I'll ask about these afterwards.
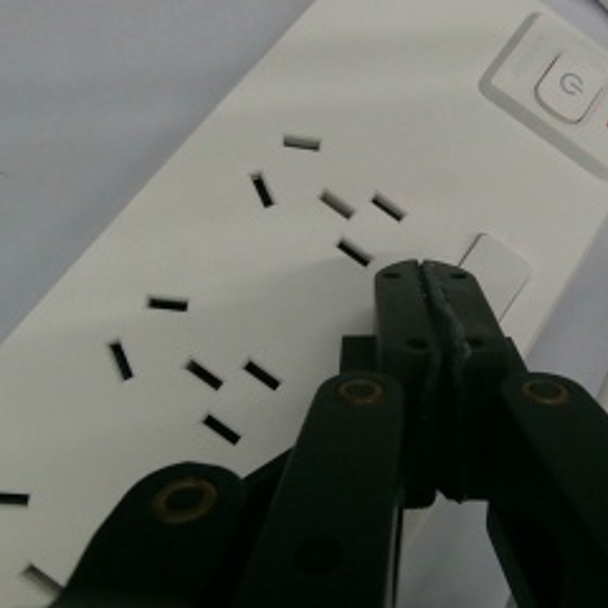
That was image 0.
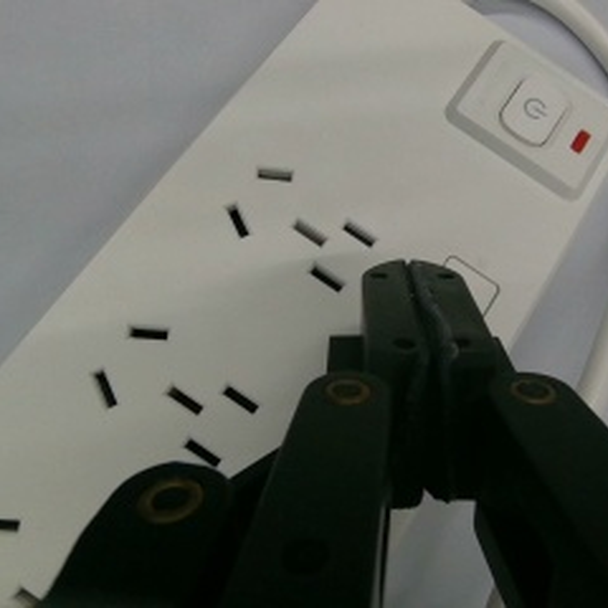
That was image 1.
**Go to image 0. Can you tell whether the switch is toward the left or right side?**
Right.

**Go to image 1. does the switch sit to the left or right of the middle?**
Right.

